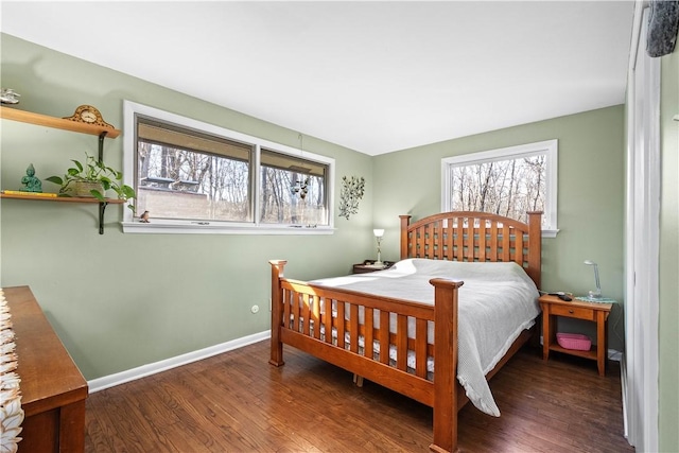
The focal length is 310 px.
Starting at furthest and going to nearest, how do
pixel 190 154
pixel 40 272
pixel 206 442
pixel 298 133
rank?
pixel 298 133 → pixel 190 154 → pixel 40 272 → pixel 206 442

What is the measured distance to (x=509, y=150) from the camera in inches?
140

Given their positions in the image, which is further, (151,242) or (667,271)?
(151,242)

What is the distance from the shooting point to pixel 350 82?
2562 mm

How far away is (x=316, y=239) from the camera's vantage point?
399 centimetres

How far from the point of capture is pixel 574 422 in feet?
6.30

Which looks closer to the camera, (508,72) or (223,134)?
(508,72)

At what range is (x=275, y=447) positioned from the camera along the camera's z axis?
1.70 metres

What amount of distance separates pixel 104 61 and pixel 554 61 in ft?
10.7

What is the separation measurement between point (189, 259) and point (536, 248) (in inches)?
134

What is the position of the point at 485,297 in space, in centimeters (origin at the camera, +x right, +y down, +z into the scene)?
(109, 53, 232)

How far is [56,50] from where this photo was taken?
215 cm

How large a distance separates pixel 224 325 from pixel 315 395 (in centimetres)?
128

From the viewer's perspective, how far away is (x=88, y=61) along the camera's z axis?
2.27 meters

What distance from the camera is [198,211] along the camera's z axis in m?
2.96

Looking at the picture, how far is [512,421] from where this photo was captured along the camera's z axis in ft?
6.36

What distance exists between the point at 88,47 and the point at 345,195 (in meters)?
3.02

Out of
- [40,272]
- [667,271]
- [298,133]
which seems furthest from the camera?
[298,133]

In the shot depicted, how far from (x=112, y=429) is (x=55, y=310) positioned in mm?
905

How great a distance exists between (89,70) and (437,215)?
3.67 meters

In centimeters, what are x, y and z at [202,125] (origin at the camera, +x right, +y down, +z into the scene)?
(-128, -94, 290)

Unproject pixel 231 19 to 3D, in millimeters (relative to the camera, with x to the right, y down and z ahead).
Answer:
(-632, -1214, 1830)

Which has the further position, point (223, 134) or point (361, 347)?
point (223, 134)
